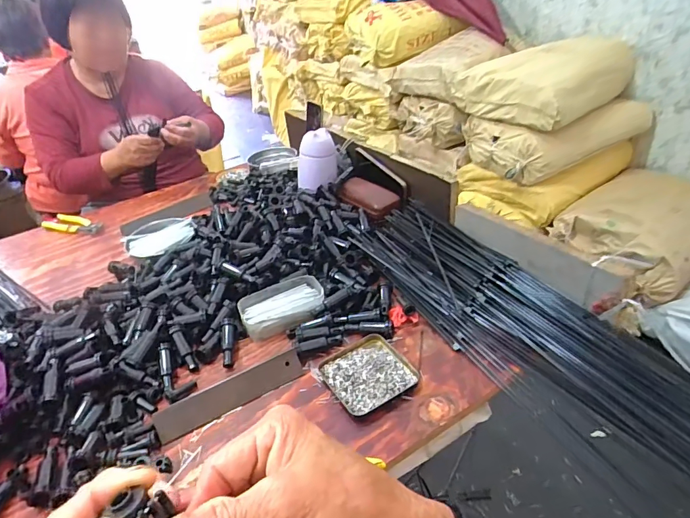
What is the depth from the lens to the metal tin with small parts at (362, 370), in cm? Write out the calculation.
Edges: (333, 395), (401, 355)
True size across the view ≈ 9.6 cm
Apparent size = √((401 - 333)² + (395 - 355)²) = 79 px
Focal length ≈ 430 px
Distance = focal length · true size / apparent size = 430 · 9.6 / 79 = 52.3 cm
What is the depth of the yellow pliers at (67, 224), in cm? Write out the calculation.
Edges: (40, 223), (102, 228)
True size across the view ≈ 13.8 cm
Apparent size = √((102 - 40)² + (228 - 223)²) = 62 px
Distance = focal length · true size / apparent size = 430 · 13.8 / 62 = 95.7 cm
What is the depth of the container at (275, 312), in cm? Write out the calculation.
Edges: (242, 323), (323, 289)
True size across the view ≈ 12.7 cm
Apparent size = √((323 - 242)² + (323 - 289)²) = 88 px
Distance = focal length · true size / apparent size = 430 · 12.7 / 88 = 62.1 cm
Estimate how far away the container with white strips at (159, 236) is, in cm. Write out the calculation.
Edges: (126, 251), (193, 222)
True size across the view ≈ 14.2 cm
Apparent size = √((193 - 126)² + (251 - 222)²) = 73 px
Distance = focal length · true size / apparent size = 430 · 14.2 / 73 = 83.6 cm
